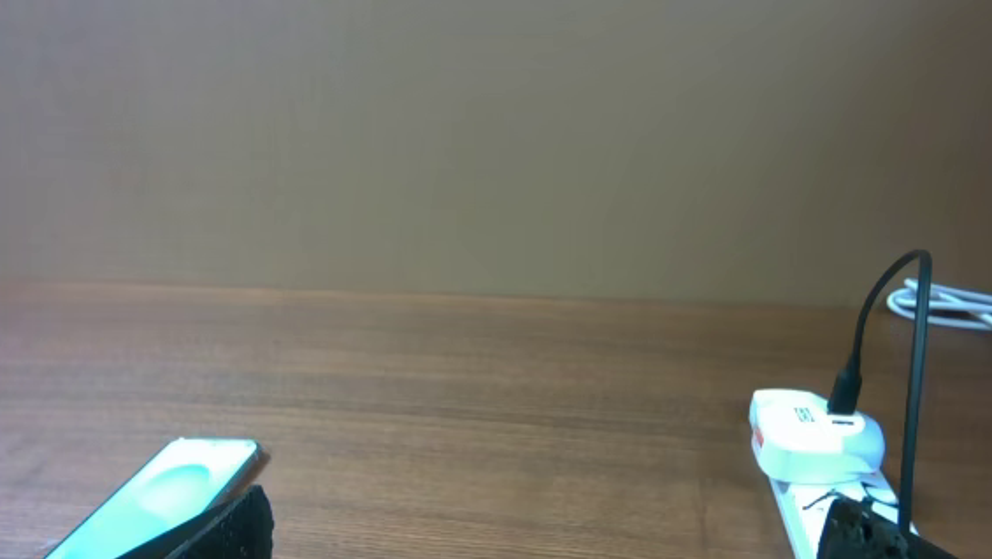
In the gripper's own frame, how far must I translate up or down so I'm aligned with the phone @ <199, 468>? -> down: 17.6 cm
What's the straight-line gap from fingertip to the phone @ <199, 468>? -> 36.7 cm
